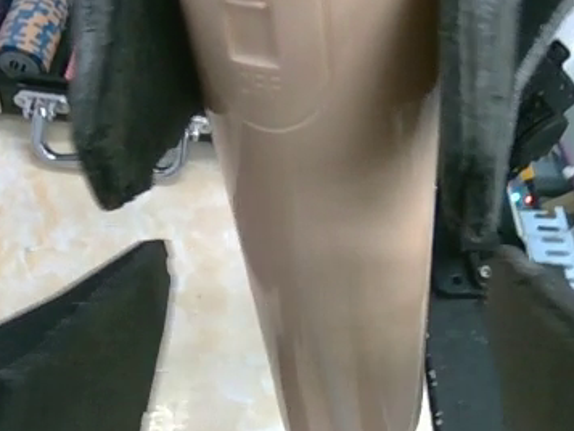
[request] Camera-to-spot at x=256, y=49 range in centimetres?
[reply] About 7.7cm.
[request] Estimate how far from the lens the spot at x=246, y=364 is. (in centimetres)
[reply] About 42.6cm.
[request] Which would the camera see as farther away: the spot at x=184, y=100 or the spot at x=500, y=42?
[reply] The spot at x=184, y=100.
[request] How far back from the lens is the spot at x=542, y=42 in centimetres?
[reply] About 10.4cm.
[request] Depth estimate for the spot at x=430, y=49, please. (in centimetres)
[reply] About 8.1cm.
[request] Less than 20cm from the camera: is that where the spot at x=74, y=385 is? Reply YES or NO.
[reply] YES.
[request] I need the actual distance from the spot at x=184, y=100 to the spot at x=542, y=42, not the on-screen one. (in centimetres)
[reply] About 5.6cm.
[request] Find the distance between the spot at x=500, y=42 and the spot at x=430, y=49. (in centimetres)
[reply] About 1.5cm.
